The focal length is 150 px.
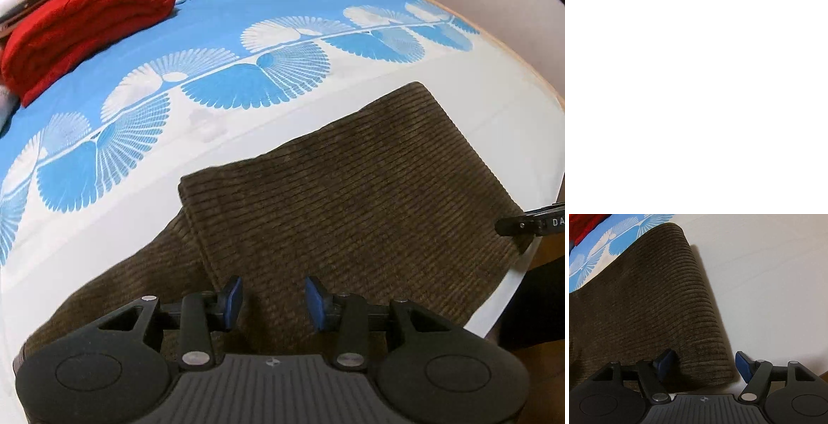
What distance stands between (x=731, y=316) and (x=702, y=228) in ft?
0.68

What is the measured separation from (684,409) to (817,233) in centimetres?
33.4

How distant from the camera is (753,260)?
204 mm

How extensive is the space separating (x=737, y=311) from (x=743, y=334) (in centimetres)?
3.0

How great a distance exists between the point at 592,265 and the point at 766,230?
0.52 m

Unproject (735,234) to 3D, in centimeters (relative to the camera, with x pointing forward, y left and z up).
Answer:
(23.7, -6.6, 15.4)

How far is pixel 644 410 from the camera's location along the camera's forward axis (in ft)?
0.16

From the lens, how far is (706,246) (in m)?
0.24

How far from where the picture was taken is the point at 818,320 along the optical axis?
0.458ft

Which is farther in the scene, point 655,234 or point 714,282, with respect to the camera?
point 714,282

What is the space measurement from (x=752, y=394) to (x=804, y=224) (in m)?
0.33

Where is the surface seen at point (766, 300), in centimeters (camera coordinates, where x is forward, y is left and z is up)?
(17.4, -8.4, 2.3)

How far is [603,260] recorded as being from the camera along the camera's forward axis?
1.221ft

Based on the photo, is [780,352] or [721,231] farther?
[721,231]

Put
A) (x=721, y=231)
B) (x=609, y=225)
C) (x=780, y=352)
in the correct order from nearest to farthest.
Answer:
(x=780, y=352) < (x=721, y=231) < (x=609, y=225)

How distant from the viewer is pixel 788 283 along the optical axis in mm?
172

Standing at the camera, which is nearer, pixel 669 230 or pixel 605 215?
pixel 669 230

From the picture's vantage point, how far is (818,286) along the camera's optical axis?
155mm

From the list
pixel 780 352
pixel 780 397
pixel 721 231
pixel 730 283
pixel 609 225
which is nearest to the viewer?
pixel 780 397

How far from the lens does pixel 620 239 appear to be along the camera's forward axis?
0.39 metres

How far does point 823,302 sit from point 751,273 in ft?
0.36

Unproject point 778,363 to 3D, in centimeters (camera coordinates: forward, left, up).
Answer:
(13.9, -8.5, -4.8)

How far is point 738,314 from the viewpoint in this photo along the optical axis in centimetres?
17.8
